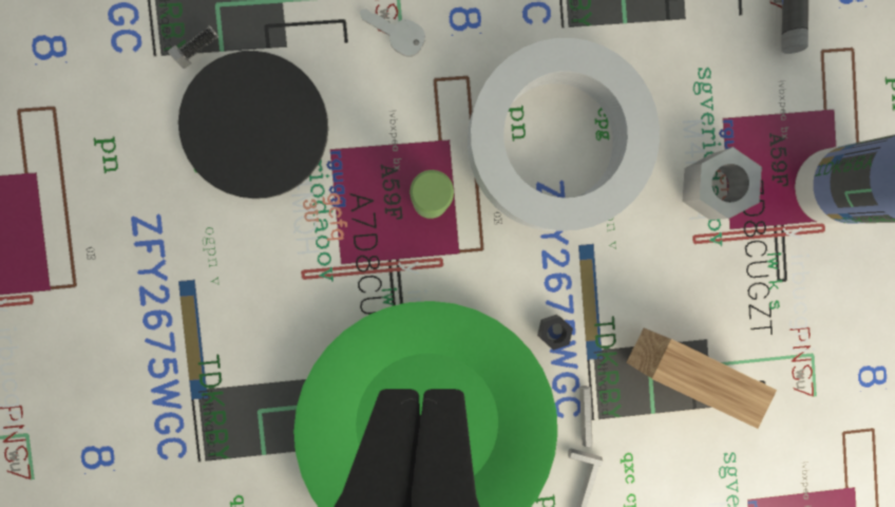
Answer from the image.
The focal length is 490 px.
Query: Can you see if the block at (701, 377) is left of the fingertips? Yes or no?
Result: no
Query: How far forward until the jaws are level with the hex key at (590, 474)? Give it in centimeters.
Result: About 16.1 centimeters along the axis.
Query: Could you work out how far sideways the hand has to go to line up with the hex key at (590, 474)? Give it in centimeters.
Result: From here, 9.5 centimeters to the right.
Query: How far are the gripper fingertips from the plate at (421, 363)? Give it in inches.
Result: Around 8.1 inches, I'd say.
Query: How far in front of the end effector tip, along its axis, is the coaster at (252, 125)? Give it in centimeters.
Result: About 22.0 centimeters, forward only.
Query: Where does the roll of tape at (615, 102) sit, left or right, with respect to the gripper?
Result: For the roll of tape at (615, 102), it's right.
